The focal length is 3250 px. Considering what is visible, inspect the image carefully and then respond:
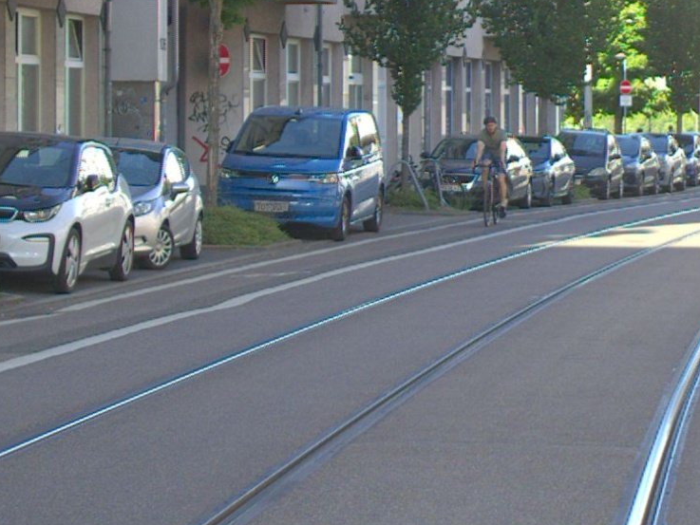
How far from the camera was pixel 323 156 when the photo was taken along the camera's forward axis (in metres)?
47.0

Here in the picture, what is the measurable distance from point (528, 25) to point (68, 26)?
25.8 m

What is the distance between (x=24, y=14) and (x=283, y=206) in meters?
4.59

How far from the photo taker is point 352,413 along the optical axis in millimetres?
17292

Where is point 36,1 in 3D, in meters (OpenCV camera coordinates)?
(-4.40, -3.64, 45.60)

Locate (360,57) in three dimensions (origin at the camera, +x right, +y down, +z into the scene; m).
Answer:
(0.21, -4.16, 66.31)

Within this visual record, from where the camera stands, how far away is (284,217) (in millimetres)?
44755

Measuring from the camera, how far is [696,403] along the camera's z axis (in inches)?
710

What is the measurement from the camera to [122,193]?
34085 mm

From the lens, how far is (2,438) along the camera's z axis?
1603 centimetres

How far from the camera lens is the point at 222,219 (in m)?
40.3

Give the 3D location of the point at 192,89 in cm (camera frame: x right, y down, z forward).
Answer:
(-257, -279, 5294)

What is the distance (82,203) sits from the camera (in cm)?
3306

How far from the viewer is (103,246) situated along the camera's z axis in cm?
3336
